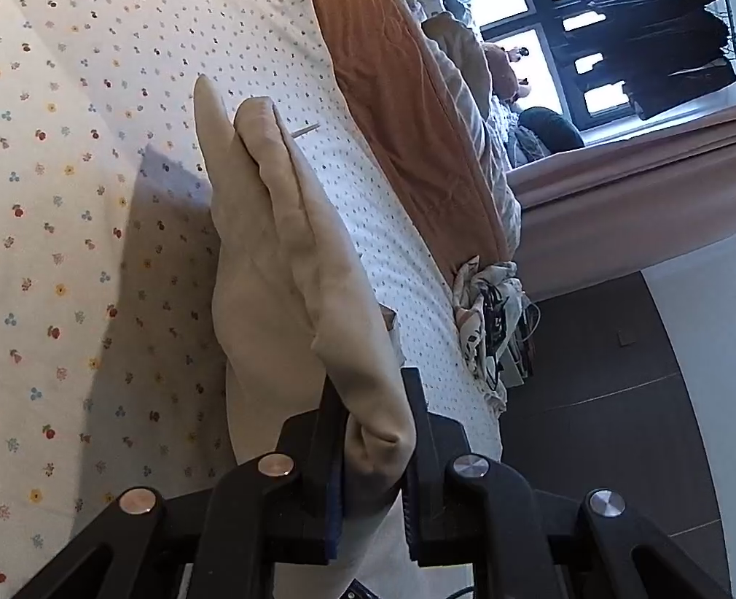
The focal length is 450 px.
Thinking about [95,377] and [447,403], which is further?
[447,403]

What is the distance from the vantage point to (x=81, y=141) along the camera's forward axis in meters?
0.225

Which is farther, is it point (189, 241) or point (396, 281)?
point (396, 281)

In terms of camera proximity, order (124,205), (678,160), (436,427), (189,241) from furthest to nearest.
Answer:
1. (678,160)
2. (189,241)
3. (124,205)
4. (436,427)

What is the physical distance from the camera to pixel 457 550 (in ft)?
0.224

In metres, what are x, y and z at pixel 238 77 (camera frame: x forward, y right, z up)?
(0.436, -0.143, 0.240)

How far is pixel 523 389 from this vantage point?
1.924m

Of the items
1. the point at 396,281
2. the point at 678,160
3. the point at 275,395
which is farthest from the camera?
the point at 678,160

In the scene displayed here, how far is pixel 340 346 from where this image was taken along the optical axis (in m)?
0.097

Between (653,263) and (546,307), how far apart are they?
0.598 meters

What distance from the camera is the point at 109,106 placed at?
25.4 cm

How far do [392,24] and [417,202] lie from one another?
358mm

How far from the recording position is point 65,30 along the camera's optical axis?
0.215m

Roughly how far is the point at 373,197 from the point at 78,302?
0.540 metres

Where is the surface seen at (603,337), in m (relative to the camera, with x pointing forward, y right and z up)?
(1.890, 1.089, -0.192)

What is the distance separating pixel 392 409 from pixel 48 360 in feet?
0.624

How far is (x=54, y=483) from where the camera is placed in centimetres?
16.7

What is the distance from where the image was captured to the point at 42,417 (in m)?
0.174

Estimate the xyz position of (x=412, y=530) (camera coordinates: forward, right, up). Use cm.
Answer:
(7.2, 0.8, -4.1)

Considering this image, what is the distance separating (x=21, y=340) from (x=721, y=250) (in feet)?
8.408

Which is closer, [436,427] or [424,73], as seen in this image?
[436,427]

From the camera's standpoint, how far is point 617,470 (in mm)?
1473

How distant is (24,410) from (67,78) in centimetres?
20.6
